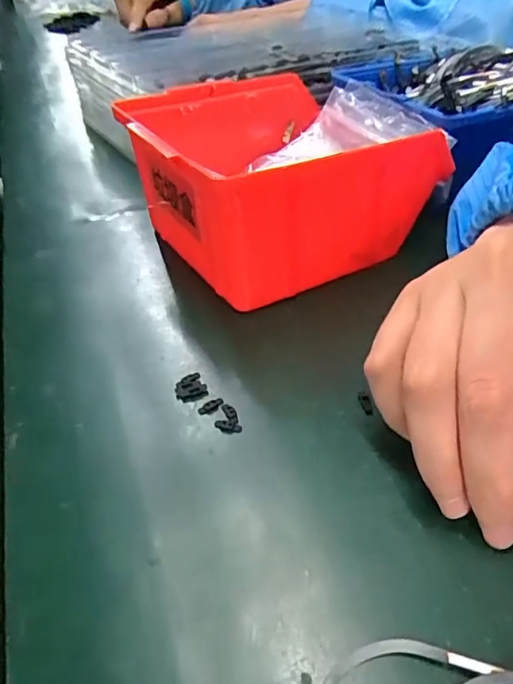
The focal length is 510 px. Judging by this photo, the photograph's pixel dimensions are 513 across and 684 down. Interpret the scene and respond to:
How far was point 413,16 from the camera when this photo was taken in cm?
50.6

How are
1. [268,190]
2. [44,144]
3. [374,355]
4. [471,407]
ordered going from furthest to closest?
[44,144], [268,190], [374,355], [471,407]

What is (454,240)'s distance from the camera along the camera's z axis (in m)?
0.245

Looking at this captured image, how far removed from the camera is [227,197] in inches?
8.24

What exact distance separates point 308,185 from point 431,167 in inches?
2.80

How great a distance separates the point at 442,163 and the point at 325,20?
0.337 meters

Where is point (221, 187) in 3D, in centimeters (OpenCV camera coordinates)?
(-1.2, -5.8, 20.6)

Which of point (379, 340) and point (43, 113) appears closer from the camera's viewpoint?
point (379, 340)

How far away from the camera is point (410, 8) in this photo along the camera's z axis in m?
0.514

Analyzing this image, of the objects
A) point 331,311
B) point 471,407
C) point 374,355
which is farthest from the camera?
point 331,311

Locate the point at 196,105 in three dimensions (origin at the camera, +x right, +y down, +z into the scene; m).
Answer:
(-0.030, -0.130, 0.302)

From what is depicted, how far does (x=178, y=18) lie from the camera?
70.1 centimetres

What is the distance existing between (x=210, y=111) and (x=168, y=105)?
24 mm

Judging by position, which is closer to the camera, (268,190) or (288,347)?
(268,190)

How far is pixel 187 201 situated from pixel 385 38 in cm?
32.5

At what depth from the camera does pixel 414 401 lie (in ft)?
0.466

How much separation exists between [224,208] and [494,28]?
46.8 centimetres

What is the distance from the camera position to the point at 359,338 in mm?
279

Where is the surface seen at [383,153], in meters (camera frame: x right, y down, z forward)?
(0.058, -0.083, 0.228)

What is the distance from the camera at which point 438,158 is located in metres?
0.246

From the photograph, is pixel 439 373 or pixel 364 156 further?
pixel 364 156

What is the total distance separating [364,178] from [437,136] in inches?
1.64

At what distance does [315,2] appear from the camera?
0.550 meters
